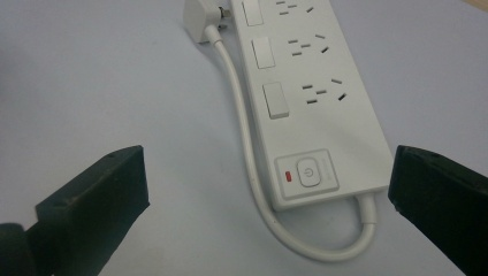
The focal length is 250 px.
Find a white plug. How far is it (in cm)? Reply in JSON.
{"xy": [200, 17], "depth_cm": 21.3}
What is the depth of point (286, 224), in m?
0.178
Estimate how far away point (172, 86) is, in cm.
22.3
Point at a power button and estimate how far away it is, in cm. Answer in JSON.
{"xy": [309, 170], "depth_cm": 16.5}
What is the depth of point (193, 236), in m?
0.179
